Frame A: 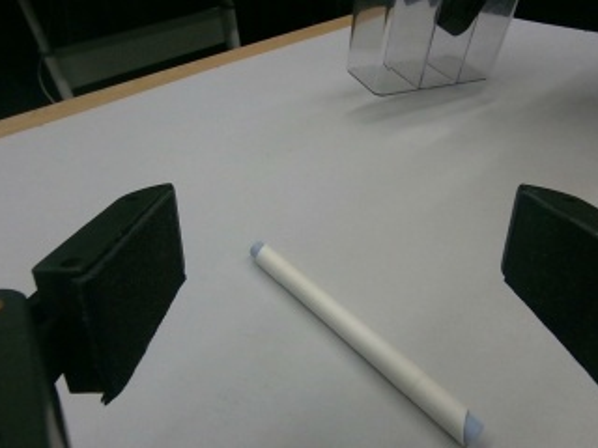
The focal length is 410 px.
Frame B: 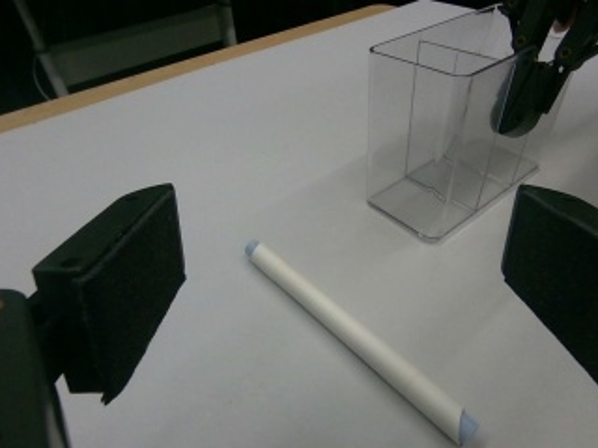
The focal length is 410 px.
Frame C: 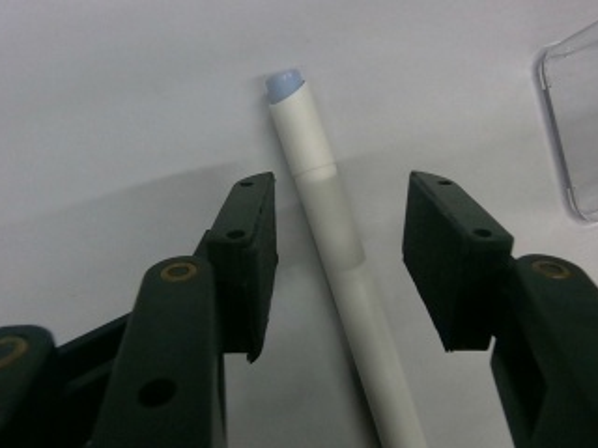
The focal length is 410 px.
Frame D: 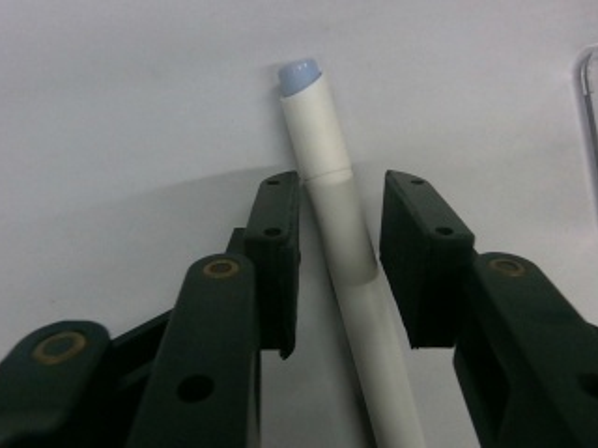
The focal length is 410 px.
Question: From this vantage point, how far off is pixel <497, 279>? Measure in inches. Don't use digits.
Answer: three inches

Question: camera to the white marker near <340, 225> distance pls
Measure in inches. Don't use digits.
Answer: four inches

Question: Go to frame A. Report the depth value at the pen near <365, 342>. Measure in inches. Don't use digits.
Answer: eight inches

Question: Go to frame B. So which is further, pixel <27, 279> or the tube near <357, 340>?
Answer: pixel <27, 279>

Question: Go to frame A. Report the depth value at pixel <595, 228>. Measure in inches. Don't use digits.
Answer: three inches

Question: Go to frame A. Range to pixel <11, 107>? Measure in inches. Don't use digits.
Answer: sixty-three inches

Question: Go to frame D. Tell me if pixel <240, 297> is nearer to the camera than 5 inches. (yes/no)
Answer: yes

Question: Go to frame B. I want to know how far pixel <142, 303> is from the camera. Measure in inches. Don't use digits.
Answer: three inches

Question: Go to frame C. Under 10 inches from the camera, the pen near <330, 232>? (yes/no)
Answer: yes

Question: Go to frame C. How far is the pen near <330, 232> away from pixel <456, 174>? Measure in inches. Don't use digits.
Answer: two inches

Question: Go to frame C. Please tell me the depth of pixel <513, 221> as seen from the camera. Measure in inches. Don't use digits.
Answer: five inches

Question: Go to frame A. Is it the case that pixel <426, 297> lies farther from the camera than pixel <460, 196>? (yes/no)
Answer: no

